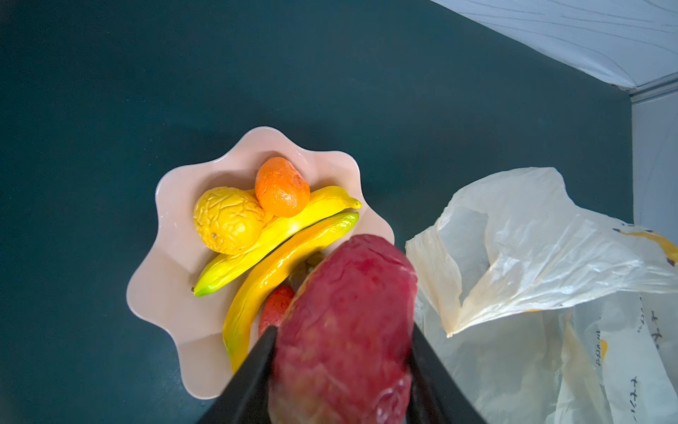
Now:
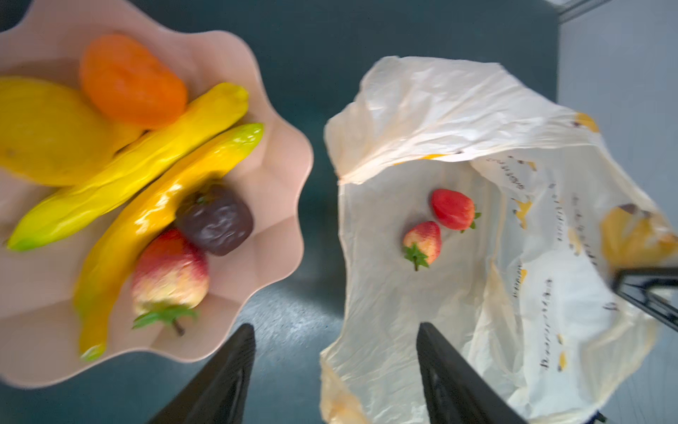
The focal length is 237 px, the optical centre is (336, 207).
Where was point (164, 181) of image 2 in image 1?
[284, 251]
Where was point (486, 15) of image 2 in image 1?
[549, 104]
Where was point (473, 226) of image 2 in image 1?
hidden
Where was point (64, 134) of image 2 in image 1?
[245, 226]
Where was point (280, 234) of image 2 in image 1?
hidden
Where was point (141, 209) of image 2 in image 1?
[268, 271]
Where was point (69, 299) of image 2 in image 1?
[216, 333]
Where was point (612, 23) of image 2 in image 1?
out of view
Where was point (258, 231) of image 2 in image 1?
hidden
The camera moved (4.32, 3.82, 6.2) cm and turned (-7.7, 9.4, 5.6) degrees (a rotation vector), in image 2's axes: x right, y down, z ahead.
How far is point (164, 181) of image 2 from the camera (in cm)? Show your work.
In image 1: (284, 251)
Lens distortion: small
Without the rotation = (284, 251) rotated by (7.7, -9.4, -5.6) degrees = (246, 227)
Parallax in x = 246 − 164 = 82 px
Pixels from centre = 246 − 336 = -90 px
Depth = (focal length × move right − pixels from centre × move ahead) ÷ parallax = (237 × 4.32 − (-90) × 6.2) ÷ 82 = (1023.84 − (-558)) ÷ 82 = 1581.84 ÷ 82 = 19.3 cm
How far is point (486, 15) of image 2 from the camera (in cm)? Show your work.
In image 1: (549, 104)
Lens distortion: small, but non-square pixels can throw off triangulation
Depth by eye ≈ 43.4 cm
